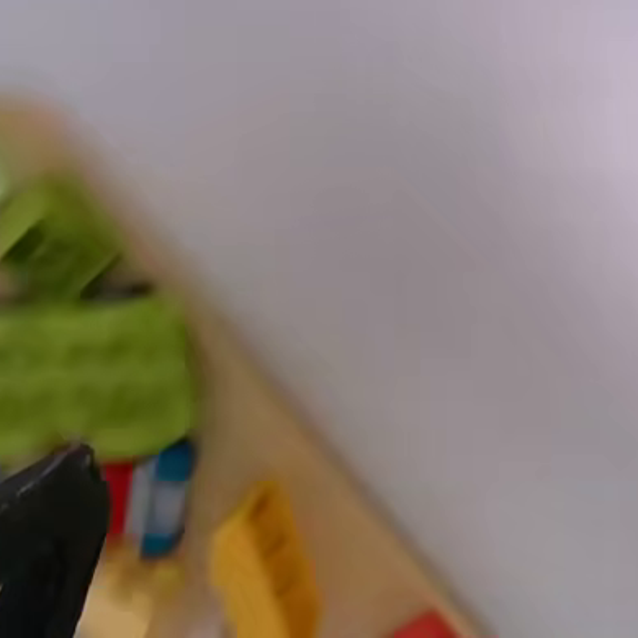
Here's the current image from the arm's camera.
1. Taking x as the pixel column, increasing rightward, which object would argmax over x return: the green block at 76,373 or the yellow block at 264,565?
the yellow block
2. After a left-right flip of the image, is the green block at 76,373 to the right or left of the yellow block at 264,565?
right
